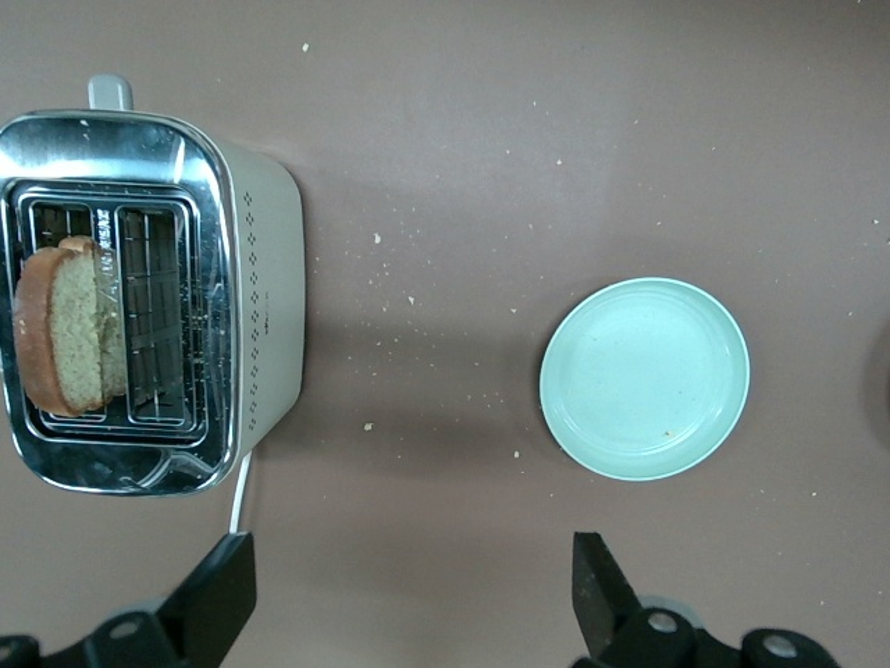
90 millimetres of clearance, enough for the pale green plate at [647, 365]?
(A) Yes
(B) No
(B)
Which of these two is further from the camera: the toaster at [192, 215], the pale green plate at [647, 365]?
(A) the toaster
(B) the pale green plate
(B)
